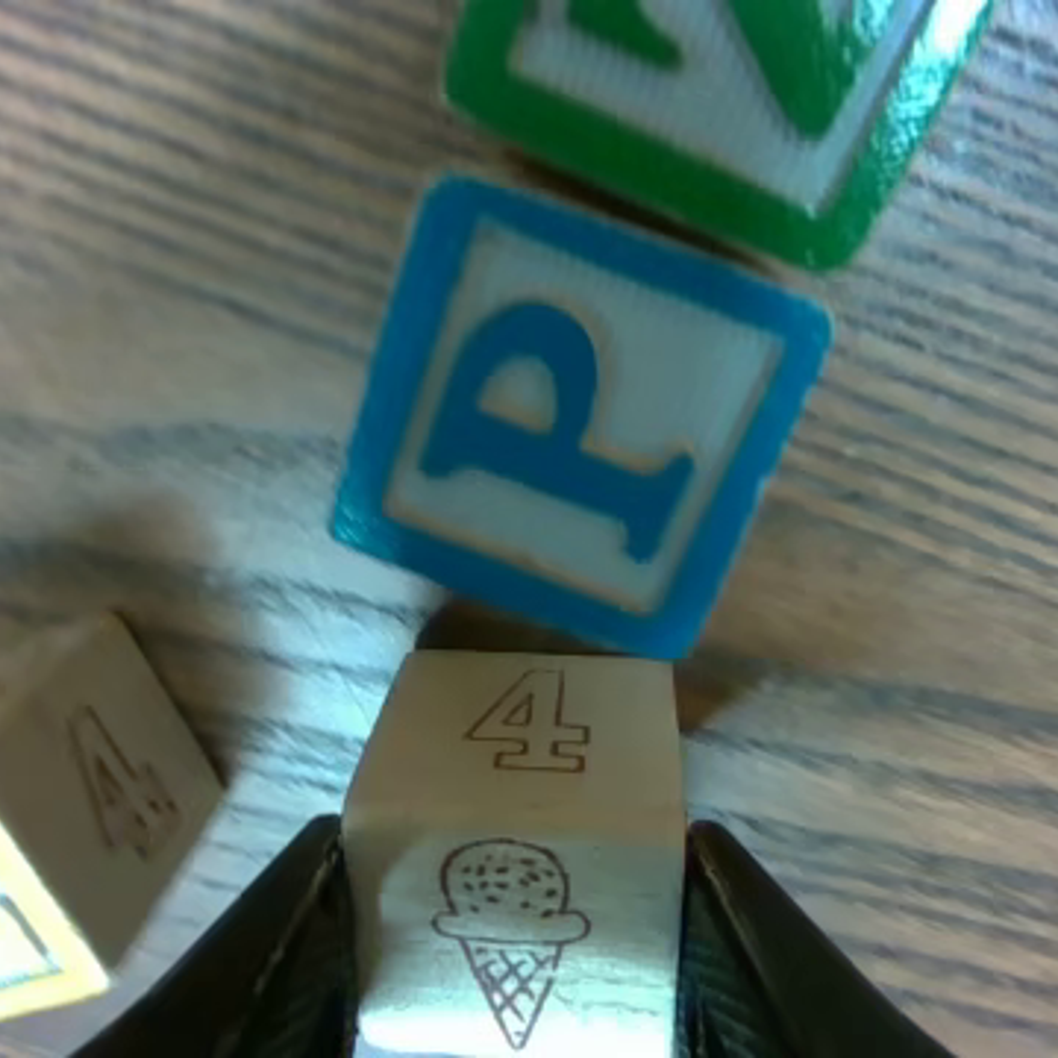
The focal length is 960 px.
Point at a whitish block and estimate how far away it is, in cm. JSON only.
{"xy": [512, 839], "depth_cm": 8.5}
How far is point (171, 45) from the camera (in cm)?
9.1
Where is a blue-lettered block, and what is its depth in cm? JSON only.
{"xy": [598, 365], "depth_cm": 6.7}
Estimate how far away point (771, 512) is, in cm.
10.1
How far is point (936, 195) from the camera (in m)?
0.088
